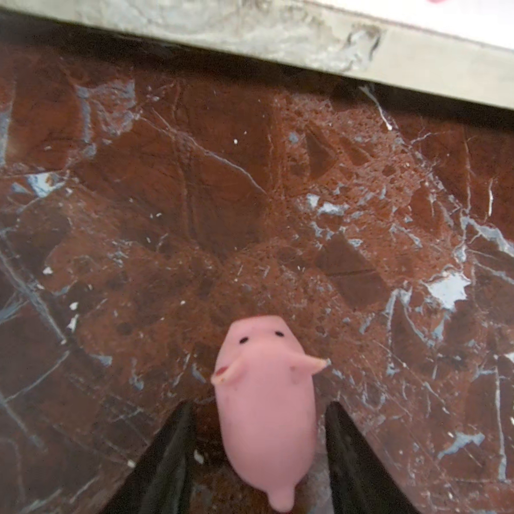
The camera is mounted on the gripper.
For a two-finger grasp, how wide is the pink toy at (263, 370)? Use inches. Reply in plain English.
Best guess: 1.2in.

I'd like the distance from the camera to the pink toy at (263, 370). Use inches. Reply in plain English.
I'd say 3.3in.

